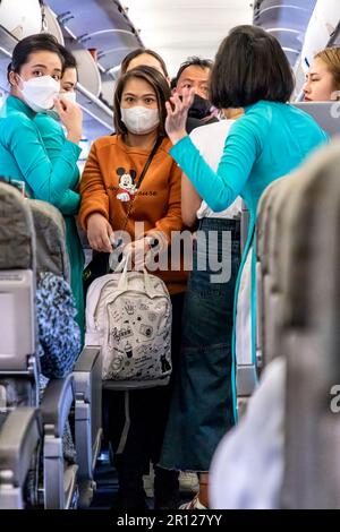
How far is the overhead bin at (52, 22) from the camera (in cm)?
1063.8
